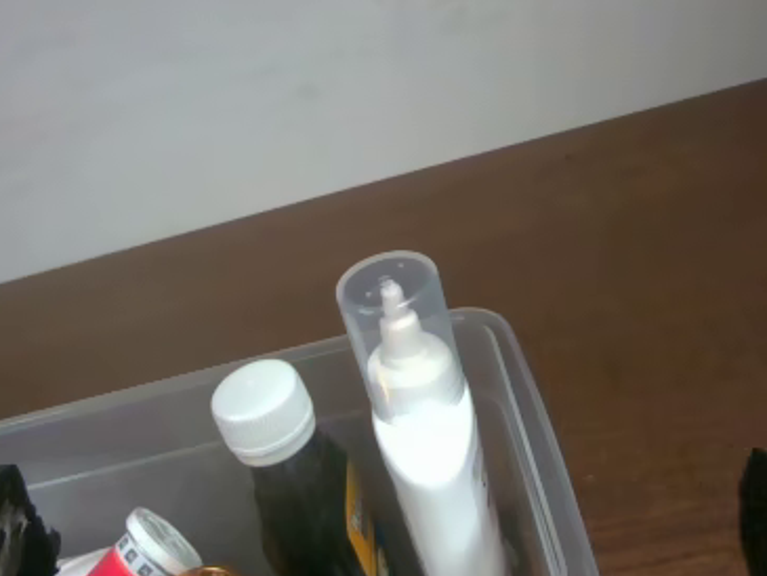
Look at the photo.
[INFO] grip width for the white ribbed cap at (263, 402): 1 inch.
